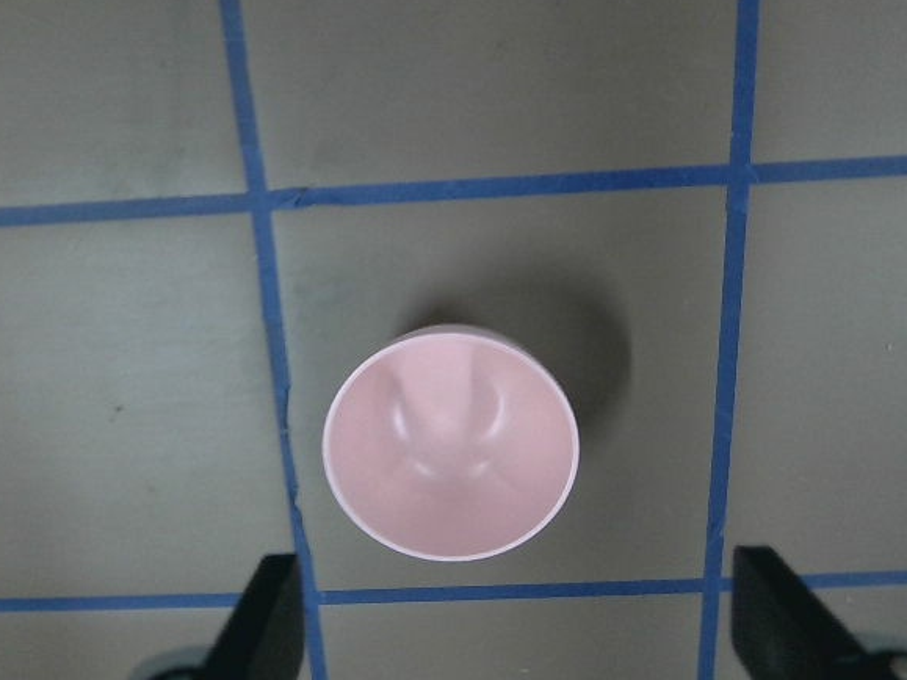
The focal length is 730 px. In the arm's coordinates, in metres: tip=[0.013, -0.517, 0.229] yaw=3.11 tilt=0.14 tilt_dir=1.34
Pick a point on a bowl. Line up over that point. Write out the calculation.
Bowl: at (450, 433)
Spot straight below the gripper: (498, 337)
Offset right in the image ≈ -0.026 m
Offset up in the image ≈ -0.067 m
Image right, in the arm's axes = (cos(yaw), sin(yaw)) = (cos(3.11), sin(3.11)) = (-1.000, 0.032)
Image up, in the arm's axes = (-sin(yaw), cos(yaw)) = (-0.032, -1.000)
Move = offset right · image right + offset up · image up = -0.026 · (-1.000, 0.032) + (-0.067) · (-0.032, -1.000) = (0.028, 0.066) m
Target = tip + move = (0.013, -0.517) + (0.028, 0.066) = (0.041, -0.451) m
Length of the move = √(0.028² + 0.066²) = 0.072 m
Lined up to begin with (within 0.02 m)? 0.072 ≥ 0.02, so no
